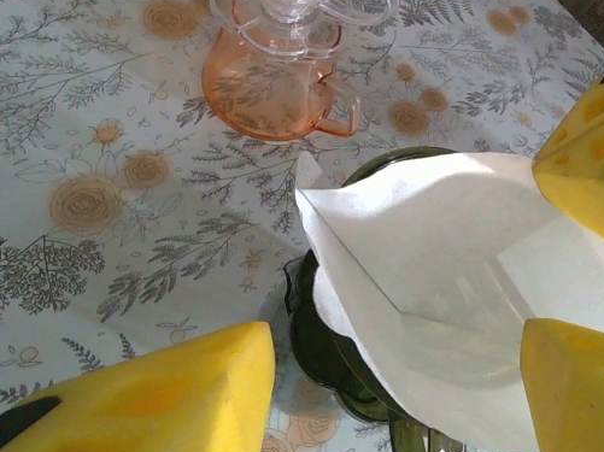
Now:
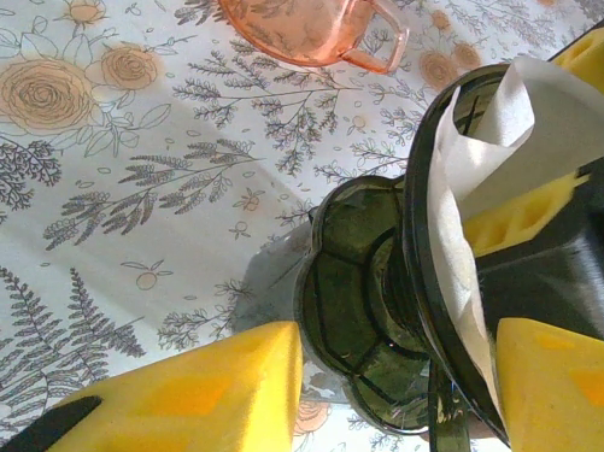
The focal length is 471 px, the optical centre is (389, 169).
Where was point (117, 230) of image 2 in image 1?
[151, 299]
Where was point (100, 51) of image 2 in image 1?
[123, 161]
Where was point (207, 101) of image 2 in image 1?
[210, 184]
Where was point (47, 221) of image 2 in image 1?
[99, 300]
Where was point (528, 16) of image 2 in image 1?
[491, 48]
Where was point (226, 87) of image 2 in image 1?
[223, 170]
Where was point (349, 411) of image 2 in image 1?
[354, 421]
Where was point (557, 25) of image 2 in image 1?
[521, 51]
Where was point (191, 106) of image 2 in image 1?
[197, 191]
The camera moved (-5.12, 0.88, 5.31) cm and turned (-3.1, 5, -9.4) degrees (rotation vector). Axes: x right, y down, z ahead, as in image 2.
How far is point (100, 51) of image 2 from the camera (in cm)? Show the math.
Same point in image 1: (123, 161)
Lens distortion: small
Without the rotation = (123, 161) rotated by (3.1, -5, 9.4) degrees = (72, 85)
Parallax in y = 85 - 51 = 34 px
Pixels from centre = 85 - 169 = -84 px
Depth = (focal length * move down - pixels from centre * move ahead) / parallax = (471 * 0.88 - (-84) * 5.31) / 34 = (414.48 - (-446.04)) / 34 = 860.52 / 34 = 25.3 cm
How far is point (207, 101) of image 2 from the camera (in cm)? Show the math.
Same point in image 1: (210, 184)
Lens distortion: small
Without the rotation = (210, 184) rotated by (3.1, -5, 9.4) degrees = (163, 125)
Parallax in x = 163 - 207 = -44 px
Pixels from centre = 163 - 389 = -226 px
Depth = (focal length * move right - pixels from centre * move ahead) / parallax = (471 * (-5.12) - (-226) * 5.31) / (-44) = (-2411.52 - (-1200.06)) / (-44) = -1211.46 / (-44) = 27.5 cm
